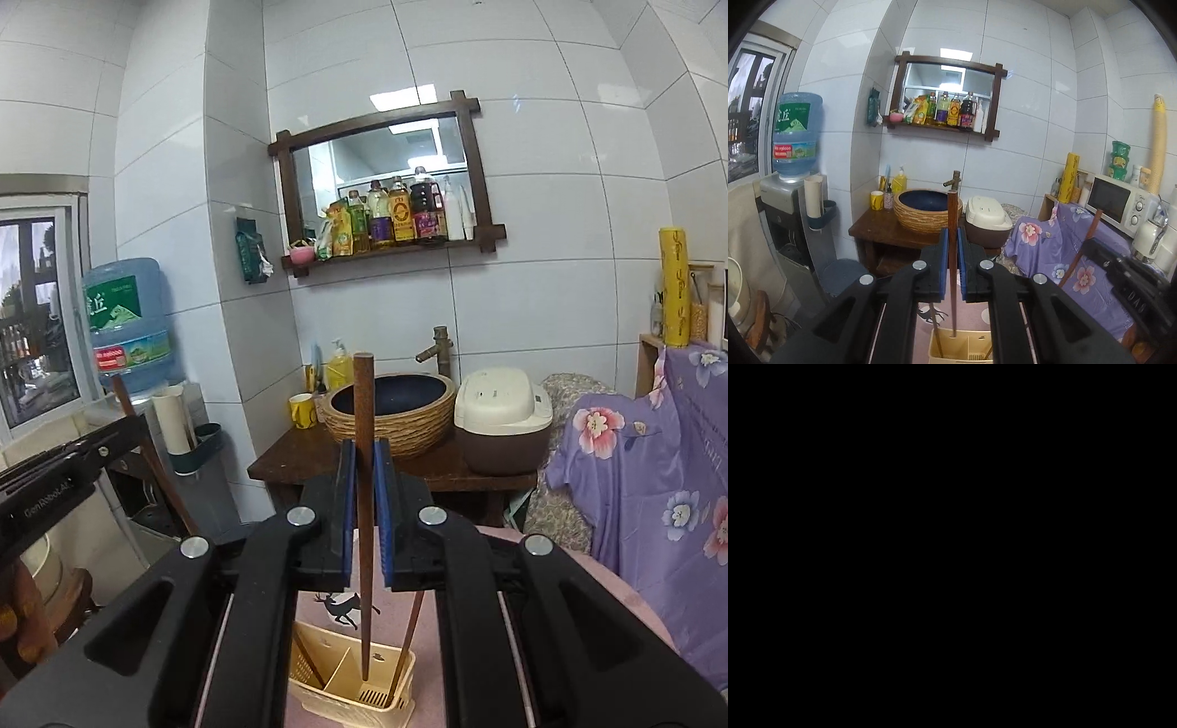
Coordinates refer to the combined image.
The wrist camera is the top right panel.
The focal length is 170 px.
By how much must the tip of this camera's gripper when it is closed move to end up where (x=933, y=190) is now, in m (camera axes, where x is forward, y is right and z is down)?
(1.004, -0.128, -0.023)

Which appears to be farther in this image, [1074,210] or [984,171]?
[984,171]

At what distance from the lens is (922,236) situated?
838 millimetres

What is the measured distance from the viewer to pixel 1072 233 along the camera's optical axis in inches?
33.51

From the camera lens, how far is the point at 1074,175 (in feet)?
3.259

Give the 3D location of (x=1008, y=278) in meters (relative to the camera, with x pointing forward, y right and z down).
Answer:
(0.064, 0.024, 0.039)

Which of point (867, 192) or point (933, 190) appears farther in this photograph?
point (933, 190)

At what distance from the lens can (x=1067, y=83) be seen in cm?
101.6

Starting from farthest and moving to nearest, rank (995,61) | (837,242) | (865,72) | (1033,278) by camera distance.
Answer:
(995,61), (837,242), (865,72), (1033,278)

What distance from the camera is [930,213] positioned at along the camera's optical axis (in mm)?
789

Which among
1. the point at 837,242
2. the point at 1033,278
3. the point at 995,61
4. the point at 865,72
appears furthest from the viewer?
the point at 995,61

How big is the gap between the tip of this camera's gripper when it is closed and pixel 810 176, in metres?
0.771

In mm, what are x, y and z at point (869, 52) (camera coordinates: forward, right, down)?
(586, -418, -686)

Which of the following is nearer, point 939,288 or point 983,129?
point 939,288

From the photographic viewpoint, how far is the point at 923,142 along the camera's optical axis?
44.08 inches

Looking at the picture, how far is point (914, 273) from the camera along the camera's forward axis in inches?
2.70

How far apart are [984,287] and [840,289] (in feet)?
3.089

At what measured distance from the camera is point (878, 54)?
668mm

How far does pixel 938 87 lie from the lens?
1034 mm

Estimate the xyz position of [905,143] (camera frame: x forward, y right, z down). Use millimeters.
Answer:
(1116, -326, -301)

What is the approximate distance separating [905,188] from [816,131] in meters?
0.701

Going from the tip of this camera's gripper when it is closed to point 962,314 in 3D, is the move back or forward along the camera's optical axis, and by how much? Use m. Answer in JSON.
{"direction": "forward", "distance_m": 0.292}

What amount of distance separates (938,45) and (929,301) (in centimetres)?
139.0

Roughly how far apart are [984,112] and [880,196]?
878 millimetres

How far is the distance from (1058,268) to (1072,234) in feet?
0.766

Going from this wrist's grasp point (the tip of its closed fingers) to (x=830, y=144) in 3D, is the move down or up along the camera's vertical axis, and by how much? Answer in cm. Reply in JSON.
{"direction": "up", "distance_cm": 25.8}

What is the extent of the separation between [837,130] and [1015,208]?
1.188 meters
